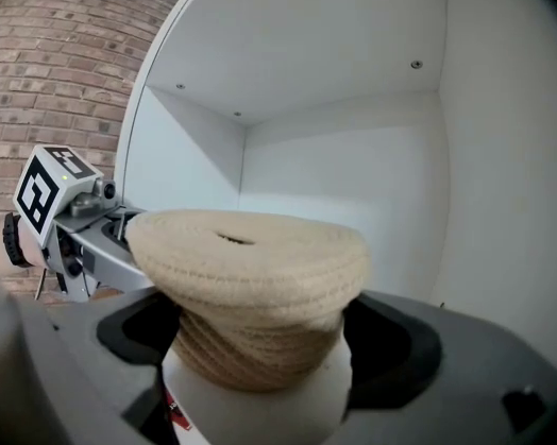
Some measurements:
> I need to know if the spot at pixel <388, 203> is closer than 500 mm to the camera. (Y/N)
Y
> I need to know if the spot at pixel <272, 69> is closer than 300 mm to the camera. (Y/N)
Y
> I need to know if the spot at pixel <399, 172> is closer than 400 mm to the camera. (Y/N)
Y
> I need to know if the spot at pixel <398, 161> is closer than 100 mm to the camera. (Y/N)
N
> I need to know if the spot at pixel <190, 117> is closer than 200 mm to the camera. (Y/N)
N
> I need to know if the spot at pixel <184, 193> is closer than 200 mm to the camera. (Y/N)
N
